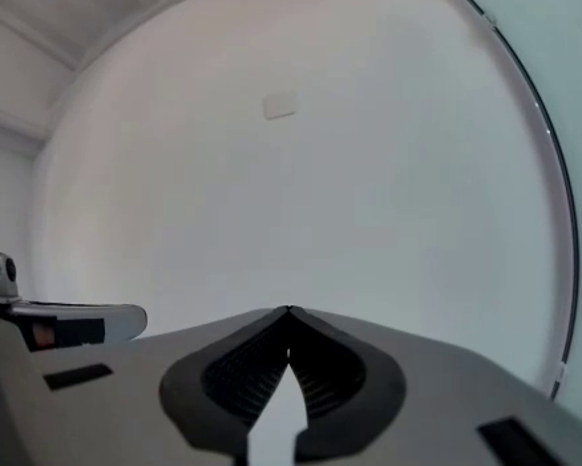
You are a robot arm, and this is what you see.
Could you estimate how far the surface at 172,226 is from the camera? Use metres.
Around 0.596 metres
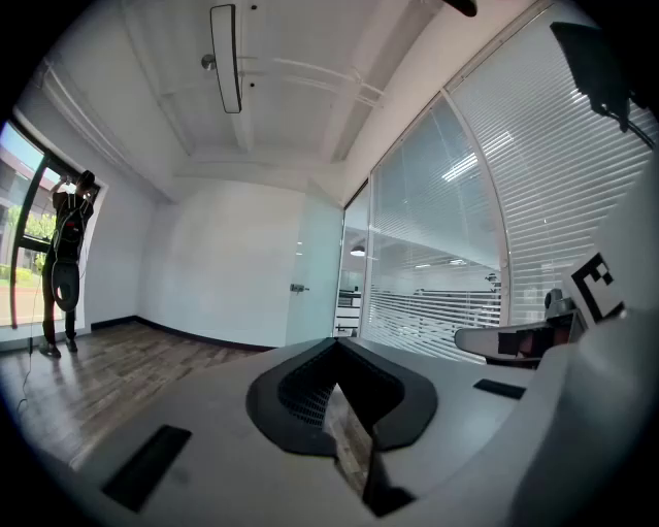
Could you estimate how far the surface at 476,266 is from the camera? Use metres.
Around 0.484 metres
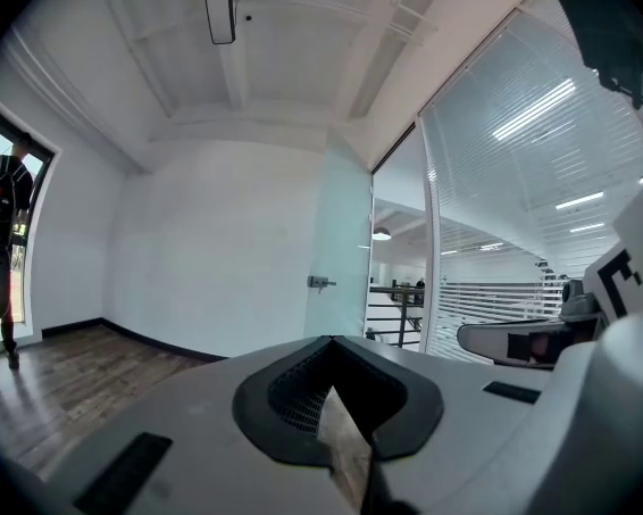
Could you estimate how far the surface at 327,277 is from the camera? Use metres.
Around 1.181 metres
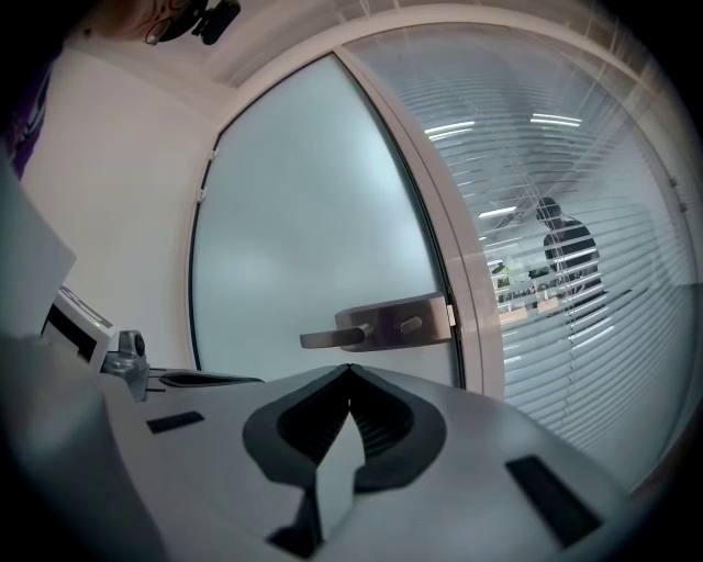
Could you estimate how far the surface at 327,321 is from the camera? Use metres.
Around 0.293 metres
